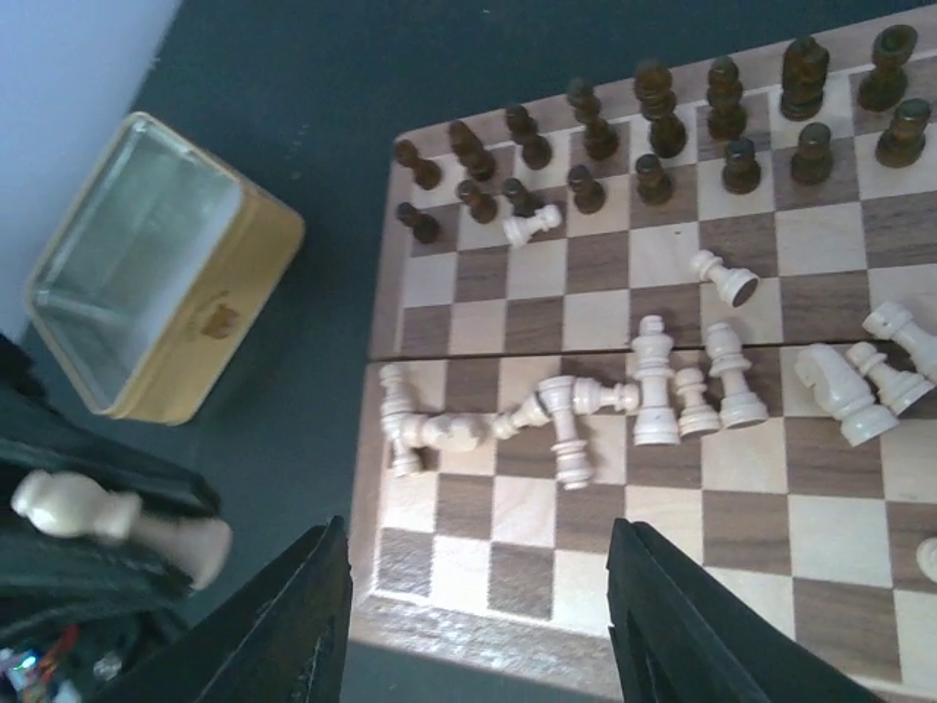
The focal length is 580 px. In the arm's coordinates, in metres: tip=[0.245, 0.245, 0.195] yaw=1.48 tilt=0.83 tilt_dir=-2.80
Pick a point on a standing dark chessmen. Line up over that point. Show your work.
Standing dark chessmen: at (655, 93)
Where the gripper would land: (645, 532)
Error right in the image: about 0.028 m
Error up in the image: about 0.171 m
Image right, in the arm's axes = (cos(yaw), sin(yaw)) = (cos(1.48), sin(1.48)) = (0.091, 0.996)
Image up, in the arm's axes = (-sin(yaw), cos(yaw)) = (-0.996, 0.091)
Move = error right * image right + error up * image up = 0.028 * (0.091, 0.996) + 0.171 * (-0.996, 0.091) = (-0.168, 0.043) m
New position = tip + move = (0.245, 0.245) + (-0.168, 0.043) = (0.077, 0.288) m
Distance to move = sqrt((-0.168)^2 + 0.043^2) = 0.173 m
Lined up before the move (within 0.02 m)? 0.173 >= 0.02, so no
